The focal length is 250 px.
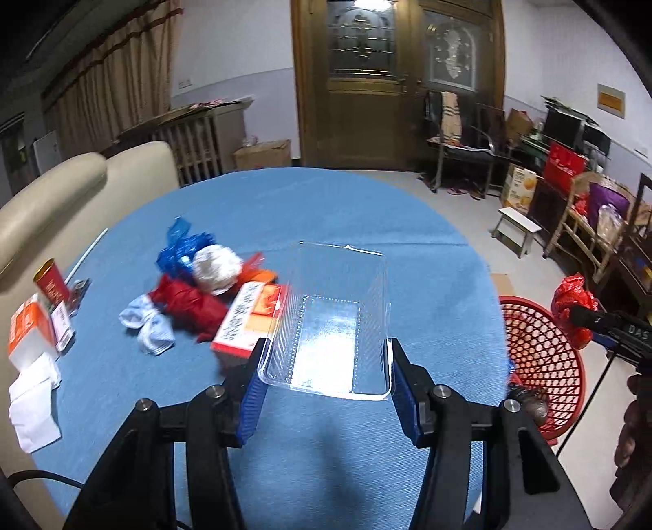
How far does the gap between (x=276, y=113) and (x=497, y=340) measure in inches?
104.07

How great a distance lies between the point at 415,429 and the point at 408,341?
178 mm

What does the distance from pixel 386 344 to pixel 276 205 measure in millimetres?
424

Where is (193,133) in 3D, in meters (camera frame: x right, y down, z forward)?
(-1.085, -1.217, 1.611)

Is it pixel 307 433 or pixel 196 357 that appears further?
pixel 196 357

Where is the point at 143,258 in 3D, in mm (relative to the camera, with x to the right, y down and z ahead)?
(-337, -41, 376)

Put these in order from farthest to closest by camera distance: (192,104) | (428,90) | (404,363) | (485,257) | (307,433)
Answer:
1. (428,90)
2. (192,104)
3. (485,257)
4. (307,433)
5. (404,363)

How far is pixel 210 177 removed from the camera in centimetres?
189.7

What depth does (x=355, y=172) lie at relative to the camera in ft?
7.992

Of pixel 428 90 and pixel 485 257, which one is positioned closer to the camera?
pixel 485 257

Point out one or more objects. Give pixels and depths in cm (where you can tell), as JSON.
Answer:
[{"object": "cream sofa", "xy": [61, 192]}, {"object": "orange-white carton", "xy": [29, 334]}, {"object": "clear plastic tray", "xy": [334, 318]}, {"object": "blue round table", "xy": [326, 204], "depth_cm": 46.7}, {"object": "red cup", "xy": [51, 281]}, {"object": "basket", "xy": [542, 351]}]

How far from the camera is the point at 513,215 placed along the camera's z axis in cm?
132.0

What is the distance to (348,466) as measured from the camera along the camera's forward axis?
5.99 inches

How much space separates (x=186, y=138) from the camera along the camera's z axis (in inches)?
63.97

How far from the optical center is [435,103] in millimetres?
1843

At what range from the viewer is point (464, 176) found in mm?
2306

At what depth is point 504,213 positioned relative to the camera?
1342mm

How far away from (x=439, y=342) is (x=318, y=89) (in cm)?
259.8
